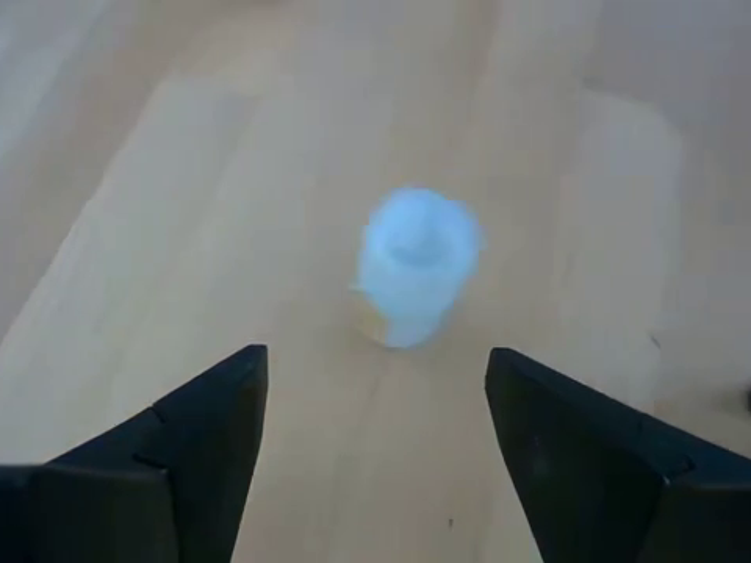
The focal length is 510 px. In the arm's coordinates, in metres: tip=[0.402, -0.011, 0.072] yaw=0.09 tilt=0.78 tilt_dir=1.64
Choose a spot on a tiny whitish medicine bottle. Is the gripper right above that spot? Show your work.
Tiny whitish medicine bottle: pixel (415, 268)
Where the gripper would land: (359, 430)
Error right in the image ≈ 0.013 m
Error up in the image ≈ 0.034 m
Image right, in the arm's axes = (cos(yaw), sin(yaw)) = (cos(0.09), sin(0.09)) = (0.996, 0.090)
Image up, in the arm's axes = (-sin(yaw), cos(yaw)) = (-0.090, 0.996)
Move = error right × image right + error up × image up = 0.013 × (0.996, 0.090) + 0.034 × (-0.090, 0.996) = (0.010, 0.035) m
New position = tip + move = (0.402, -0.011) + (0.010, 0.035) = (0.412, 0.024) m
Length of the move = √(0.010² + 0.035²) = 0.036 m
Lined up (within 0.02 m)? 0.036 ≥ 0.02, so no
